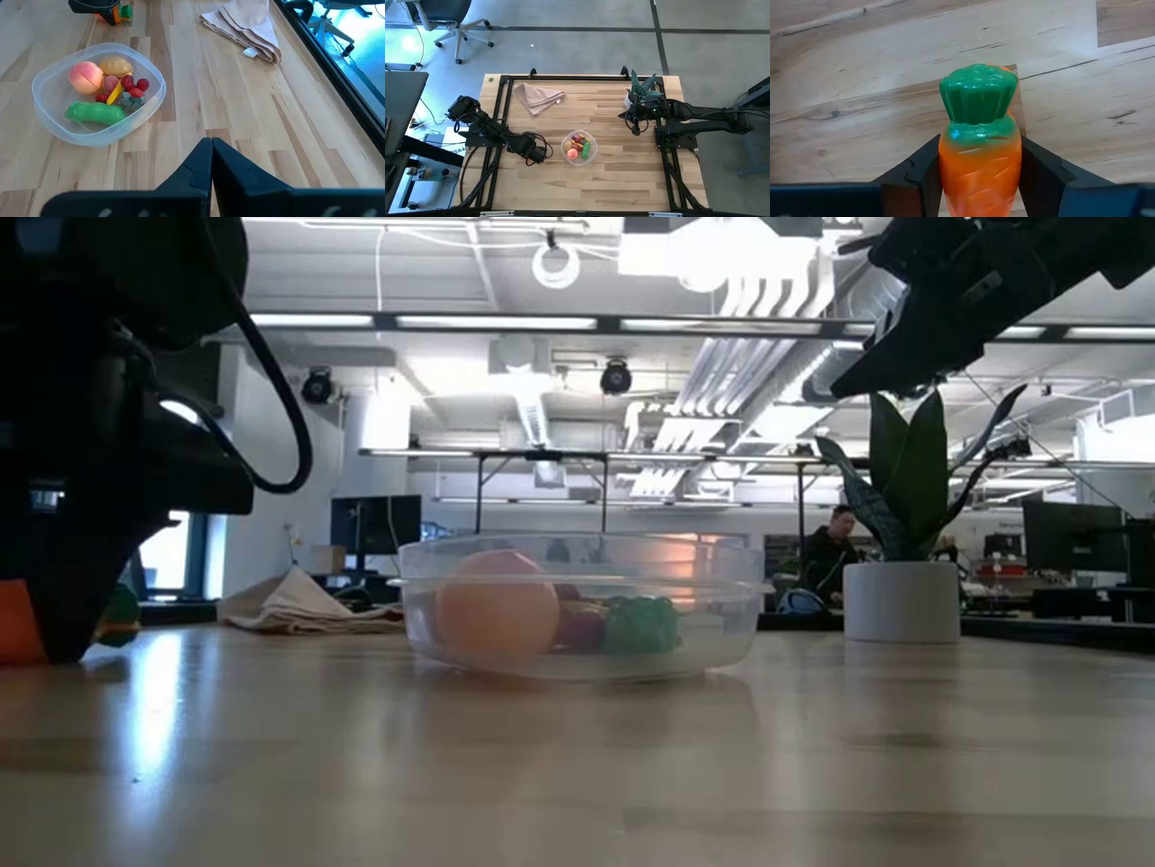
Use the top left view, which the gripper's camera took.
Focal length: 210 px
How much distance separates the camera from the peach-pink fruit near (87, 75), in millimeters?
316 millimeters

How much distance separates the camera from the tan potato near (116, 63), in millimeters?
346 millimeters

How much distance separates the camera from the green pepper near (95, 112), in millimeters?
296 millimeters

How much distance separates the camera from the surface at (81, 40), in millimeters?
443 millimeters

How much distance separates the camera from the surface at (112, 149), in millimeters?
298 millimeters

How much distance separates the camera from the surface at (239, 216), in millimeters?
63 millimeters

